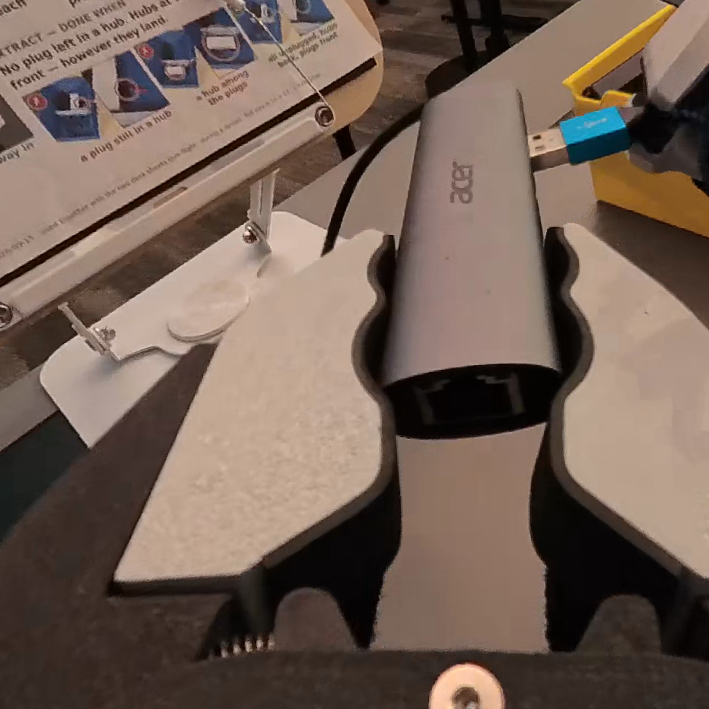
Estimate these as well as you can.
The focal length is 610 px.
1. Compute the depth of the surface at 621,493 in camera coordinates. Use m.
0.069
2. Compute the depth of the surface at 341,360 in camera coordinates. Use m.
0.093
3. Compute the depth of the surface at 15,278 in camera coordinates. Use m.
0.318
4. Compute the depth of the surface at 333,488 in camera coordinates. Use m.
0.076
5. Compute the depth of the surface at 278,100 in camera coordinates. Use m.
0.354
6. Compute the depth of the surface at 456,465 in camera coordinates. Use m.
0.337
